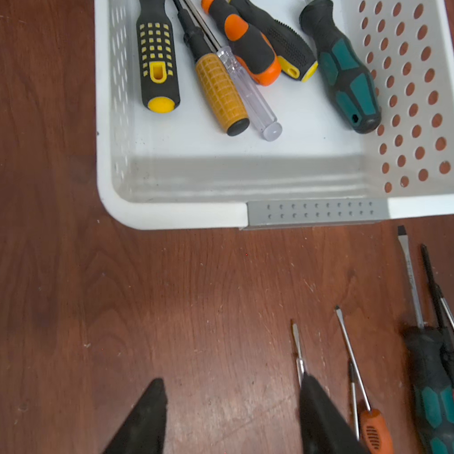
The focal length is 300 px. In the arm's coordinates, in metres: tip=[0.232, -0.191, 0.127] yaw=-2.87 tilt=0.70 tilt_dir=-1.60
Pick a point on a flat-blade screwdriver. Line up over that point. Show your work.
Flat-blade screwdriver: pixel (154, 30)
Spot straight below the gripper: (192, 328)
Offset right in the image ~ -0.033 m
Offset up in the image ~ 0.187 m
Image right, in the arm's axes = (cos(yaw), sin(yaw)) = (cos(-2.87), sin(-2.87)) = (-0.963, -0.268)
Image up, in the arm's axes = (-sin(yaw), cos(yaw)) = (0.268, -0.963)
Move = offset right * image right + offset up * image up = -0.033 * (-0.963, -0.268) + 0.187 * (0.268, -0.963) = (0.082, -0.171) m
Goal = tip + move = (0.232, -0.191) + (0.082, -0.171) = (0.314, -0.362) m
Length of the move = sqrt(0.082**2 + (-0.171)**2) = 0.190 m
Lined up before the move (within 0.02 m)? 0.190 >= 0.02, so no
